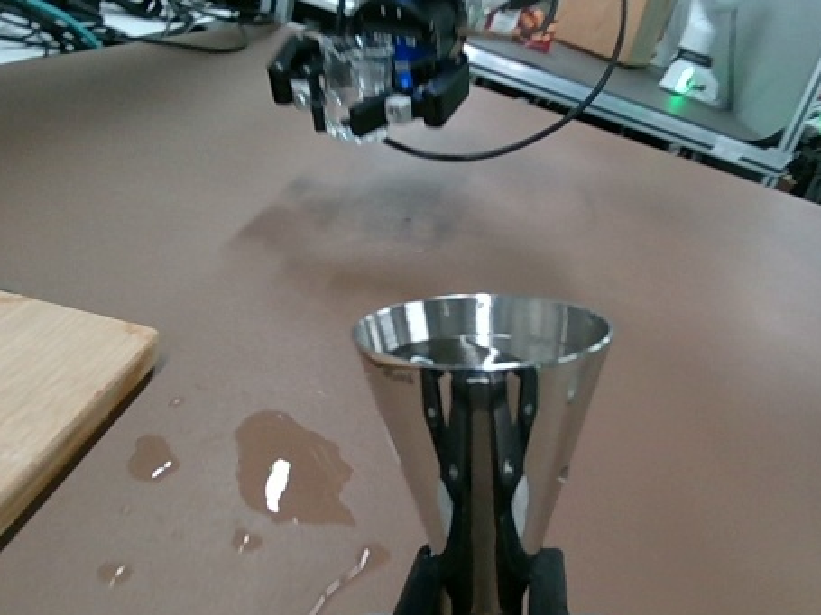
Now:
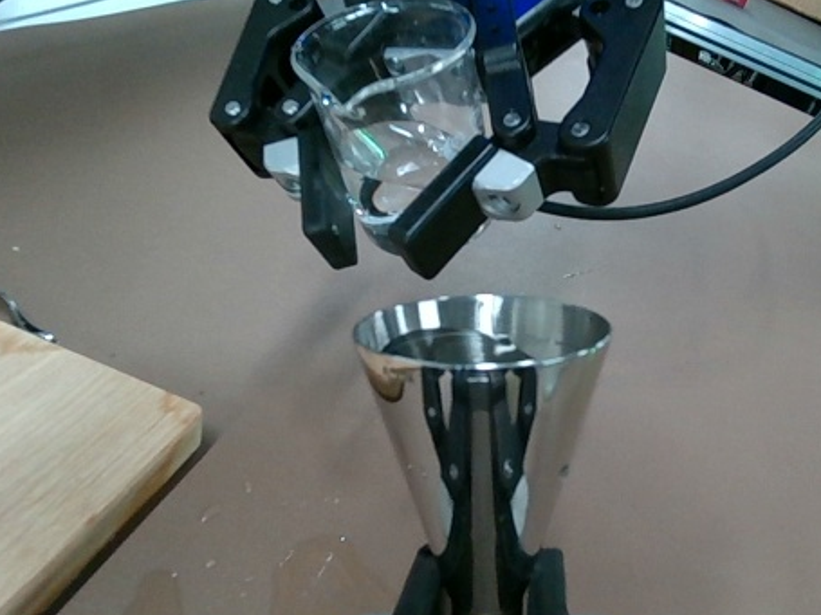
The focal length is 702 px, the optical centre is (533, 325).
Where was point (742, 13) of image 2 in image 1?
[547, 56]
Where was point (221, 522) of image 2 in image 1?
[186, 408]
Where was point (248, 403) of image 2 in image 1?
[185, 339]
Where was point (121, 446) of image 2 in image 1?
[103, 354]
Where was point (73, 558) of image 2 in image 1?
[87, 421]
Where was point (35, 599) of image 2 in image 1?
[68, 444]
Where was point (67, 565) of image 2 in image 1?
[85, 425]
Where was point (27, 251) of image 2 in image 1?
out of view
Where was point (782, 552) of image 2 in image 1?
[610, 407]
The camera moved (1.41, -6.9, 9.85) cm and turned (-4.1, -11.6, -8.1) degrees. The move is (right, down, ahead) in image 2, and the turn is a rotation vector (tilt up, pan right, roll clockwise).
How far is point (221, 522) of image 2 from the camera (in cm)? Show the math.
Same point in image 1: (186, 408)
Lens distortion: small
Without the rotation = (186, 408) rotated by (4.1, 11.6, 8.1) degrees = (345, 317)
Disparity in y = 317 - 522 = -205 px
Pixels from centre = 317 - 325 = -8 px
Depth = (focal length * move down - pixels from centre * move ahead) / disparity = (702 * (-6.9) - (-8) * 9.85) / (-205) = (-4843.8 - (-78.8)) / (-205) = -4765 / (-205) = 23.2 cm
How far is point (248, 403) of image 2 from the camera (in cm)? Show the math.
Same point in image 1: (185, 339)
Lens distortion: small
Without the rotation = (185, 339) rotated by (4.1, 11.6, 8.1) degrees = (352, 253)
Disparity in y = 253 - 403 = -150 px
Pixels from centre = 253 - 325 = -72 px
Depth = (focal length * move down - pixels from centre * move ahead) / disparity = (702 * (-6.9) - (-72) * 9.85) / (-150) = (-4843.8 - (-709.2)) / (-150) = -4134.6 / (-150) = 27.6 cm
